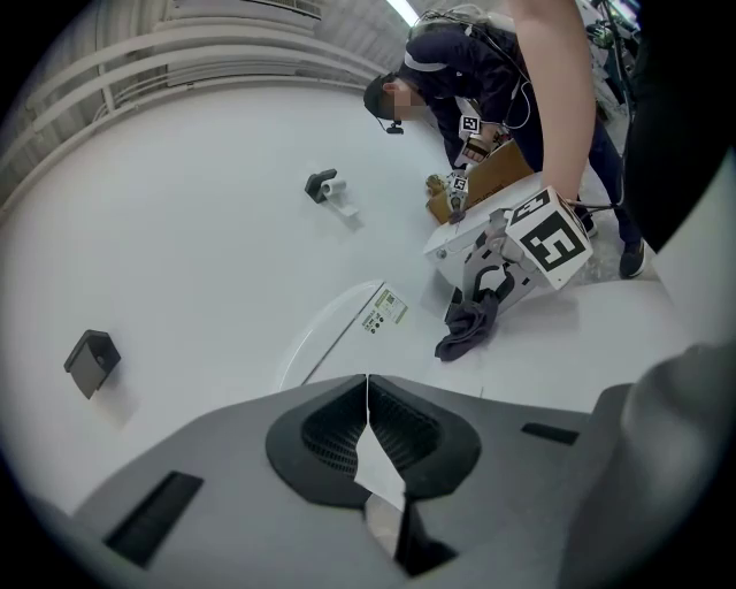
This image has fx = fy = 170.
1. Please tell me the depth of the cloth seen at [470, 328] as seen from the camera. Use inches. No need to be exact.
9 in
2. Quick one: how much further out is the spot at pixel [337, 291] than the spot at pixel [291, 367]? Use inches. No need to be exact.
17 in
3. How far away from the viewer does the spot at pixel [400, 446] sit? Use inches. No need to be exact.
3 in
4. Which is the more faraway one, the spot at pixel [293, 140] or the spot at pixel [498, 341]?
The spot at pixel [293, 140]
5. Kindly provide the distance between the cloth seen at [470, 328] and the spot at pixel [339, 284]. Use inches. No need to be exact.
22 in
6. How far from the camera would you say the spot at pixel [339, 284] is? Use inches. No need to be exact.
28 in
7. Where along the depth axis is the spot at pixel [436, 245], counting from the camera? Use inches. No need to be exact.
31 in
